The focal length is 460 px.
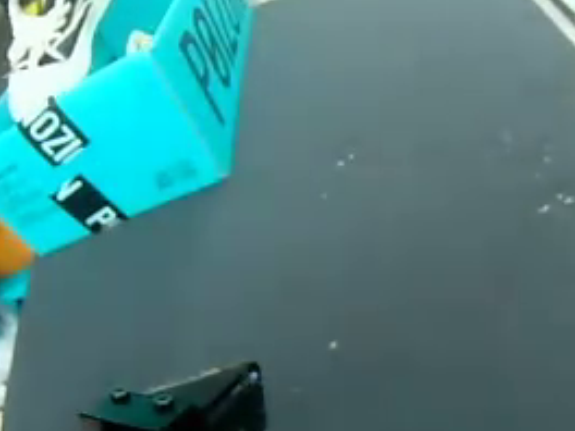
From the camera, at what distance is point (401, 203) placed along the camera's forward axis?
350 mm

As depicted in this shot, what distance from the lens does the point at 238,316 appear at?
1.140 feet

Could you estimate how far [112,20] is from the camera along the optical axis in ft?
2.300

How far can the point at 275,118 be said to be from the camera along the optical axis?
0.486 meters

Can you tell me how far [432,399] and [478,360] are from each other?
0.037 metres

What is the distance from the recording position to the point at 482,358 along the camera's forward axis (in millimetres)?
253

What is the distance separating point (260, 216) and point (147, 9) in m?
0.493

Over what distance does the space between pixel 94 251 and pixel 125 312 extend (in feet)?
0.351

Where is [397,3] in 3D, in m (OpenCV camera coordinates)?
(0.135, -0.290, 0.569)

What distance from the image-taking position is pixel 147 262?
42.9 centimetres

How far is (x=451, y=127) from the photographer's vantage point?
15.03 inches

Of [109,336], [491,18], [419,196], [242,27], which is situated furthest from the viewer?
[242,27]

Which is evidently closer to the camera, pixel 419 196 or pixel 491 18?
pixel 419 196

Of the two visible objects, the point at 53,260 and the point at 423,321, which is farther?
the point at 53,260

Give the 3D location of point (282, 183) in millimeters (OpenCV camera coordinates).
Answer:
(-5, -28, 418)

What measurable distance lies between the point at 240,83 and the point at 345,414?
424 mm

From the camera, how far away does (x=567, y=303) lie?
0.247 meters

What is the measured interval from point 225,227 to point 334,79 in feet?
0.682

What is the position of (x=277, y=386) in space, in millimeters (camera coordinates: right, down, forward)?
(-11, 115, 300)

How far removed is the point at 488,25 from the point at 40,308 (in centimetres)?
60.5

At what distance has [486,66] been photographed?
41.8cm

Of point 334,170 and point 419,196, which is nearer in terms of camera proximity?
point 419,196

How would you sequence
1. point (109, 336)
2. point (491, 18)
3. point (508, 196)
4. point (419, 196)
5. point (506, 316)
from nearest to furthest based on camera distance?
1. point (506, 316)
2. point (508, 196)
3. point (419, 196)
4. point (109, 336)
5. point (491, 18)
